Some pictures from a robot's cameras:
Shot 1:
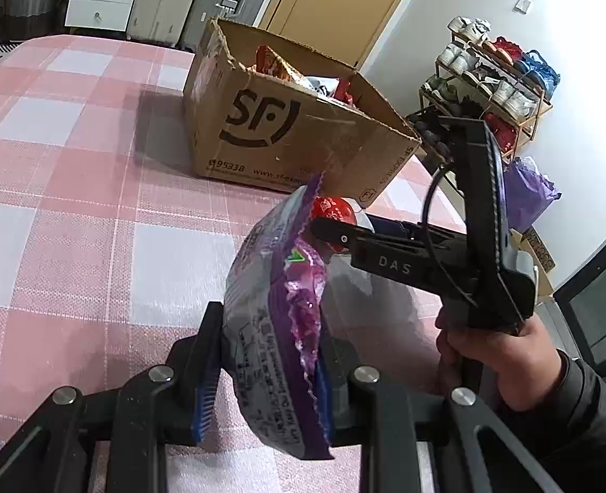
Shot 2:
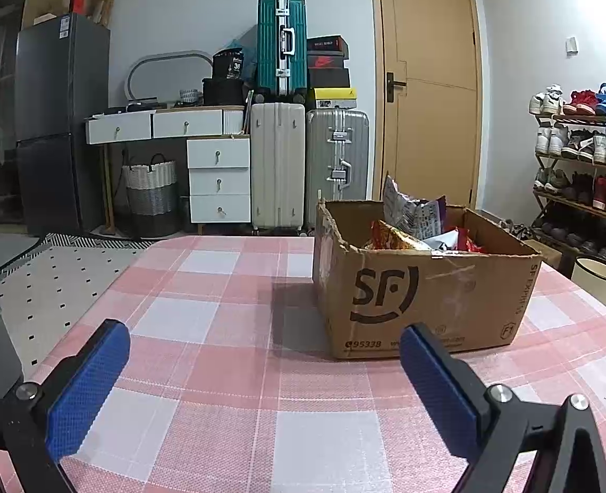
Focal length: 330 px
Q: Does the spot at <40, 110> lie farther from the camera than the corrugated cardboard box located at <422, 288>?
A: yes
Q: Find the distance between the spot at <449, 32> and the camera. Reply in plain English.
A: From the lens, the spot at <449, 32> is about 242.8 cm away.
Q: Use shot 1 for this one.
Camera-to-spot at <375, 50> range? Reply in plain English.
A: Relative to the camera, the spot at <375, 50> sits at a depth of 281.9 cm.
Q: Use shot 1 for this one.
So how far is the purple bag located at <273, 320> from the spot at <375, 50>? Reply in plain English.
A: The real-world distance between the purple bag located at <273, 320> and the spot at <375, 50> is approximately 344.3 cm.
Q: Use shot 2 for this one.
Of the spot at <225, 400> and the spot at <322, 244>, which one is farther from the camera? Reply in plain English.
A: Between the spot at <322, 244> and the spot at <225, 400>, the one lying at greater depth is the spot at <322, 244>.
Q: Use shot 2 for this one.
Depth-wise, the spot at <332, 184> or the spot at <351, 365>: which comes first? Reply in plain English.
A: When the spot at <332, 184> and the spot at <351, 365> are compared by distance to the camera, the closer is the spot at <351, 365>.
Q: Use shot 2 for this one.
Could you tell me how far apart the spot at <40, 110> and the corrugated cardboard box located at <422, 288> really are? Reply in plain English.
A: As the crow flies, the spot at <40, 110> to the corrugated cardboard box located at <422, 288> is 256.8 cm.
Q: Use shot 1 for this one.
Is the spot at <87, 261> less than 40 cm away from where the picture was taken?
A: yes
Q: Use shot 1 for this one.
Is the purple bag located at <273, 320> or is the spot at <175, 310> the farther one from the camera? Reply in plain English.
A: Of the pair the purple bag located at <273, 320> and the spot at <175, 310>, the one farther out is the spot at <175, 310>.
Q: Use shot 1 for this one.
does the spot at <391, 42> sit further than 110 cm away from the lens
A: yes
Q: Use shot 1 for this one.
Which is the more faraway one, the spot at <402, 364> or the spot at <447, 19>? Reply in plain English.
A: Ranking the spot at <402, 364> and the spot at <447, 19> by depth, the farther comes out as the spot at <447, 19>.
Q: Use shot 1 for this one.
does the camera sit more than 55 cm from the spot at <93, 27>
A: yes
